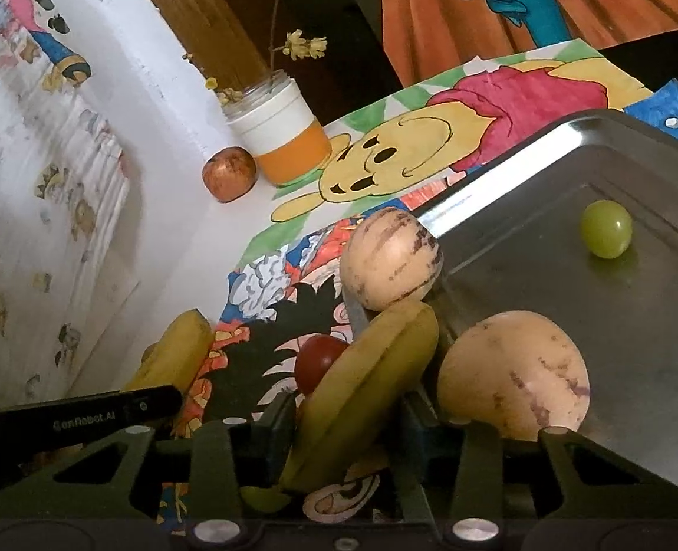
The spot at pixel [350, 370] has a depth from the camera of 0.14 m.
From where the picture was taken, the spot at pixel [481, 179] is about 0.25 m away.
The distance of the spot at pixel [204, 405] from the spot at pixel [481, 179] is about 0.22 m.
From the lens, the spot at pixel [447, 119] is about 0.39 m away.
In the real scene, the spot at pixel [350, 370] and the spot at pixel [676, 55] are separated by 0.83 m, point to point.
